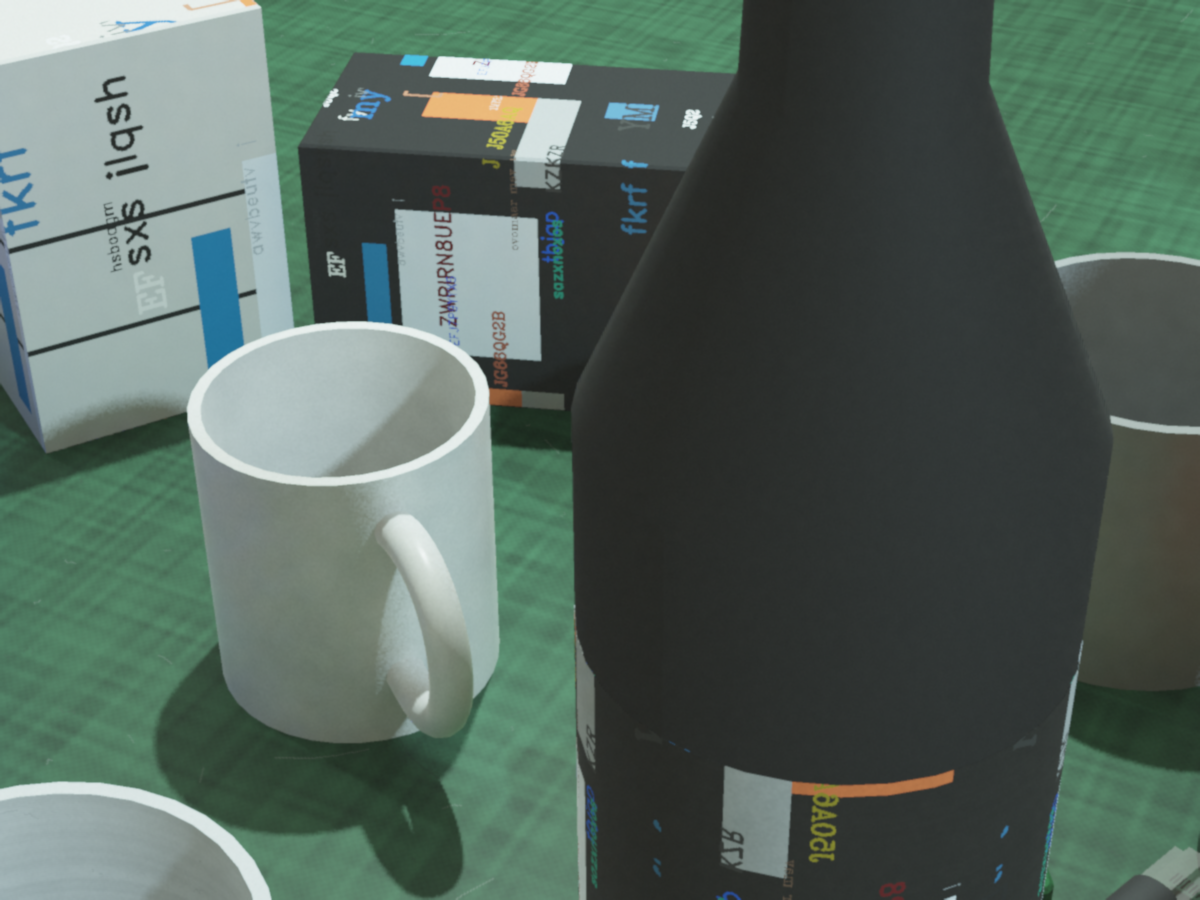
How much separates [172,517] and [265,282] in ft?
0.262

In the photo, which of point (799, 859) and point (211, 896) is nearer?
point (799, 859)

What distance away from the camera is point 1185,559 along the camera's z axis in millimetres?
508

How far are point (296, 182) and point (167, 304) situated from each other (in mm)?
158

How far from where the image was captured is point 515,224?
0.604m

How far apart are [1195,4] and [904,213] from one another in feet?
2.254

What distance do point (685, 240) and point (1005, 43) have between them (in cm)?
62.2

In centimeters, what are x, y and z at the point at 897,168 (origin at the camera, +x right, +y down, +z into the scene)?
(3.6, -3.4, 25.9)

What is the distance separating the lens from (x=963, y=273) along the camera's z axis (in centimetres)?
26.4

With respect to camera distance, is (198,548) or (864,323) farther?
(198,548)

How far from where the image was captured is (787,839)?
0.970 ft

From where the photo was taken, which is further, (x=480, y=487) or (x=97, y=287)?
(x=97, y=287)

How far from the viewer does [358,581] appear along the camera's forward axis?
0.490 metres

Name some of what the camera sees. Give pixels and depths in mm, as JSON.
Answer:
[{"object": "mug", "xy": [349, 538], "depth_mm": 483}]

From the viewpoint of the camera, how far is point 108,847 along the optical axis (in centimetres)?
39.9

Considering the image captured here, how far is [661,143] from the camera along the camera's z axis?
59.9 centimetres

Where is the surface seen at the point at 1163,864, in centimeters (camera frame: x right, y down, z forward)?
(12.4, 9.1, 46.8)

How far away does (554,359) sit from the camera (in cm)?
62.8
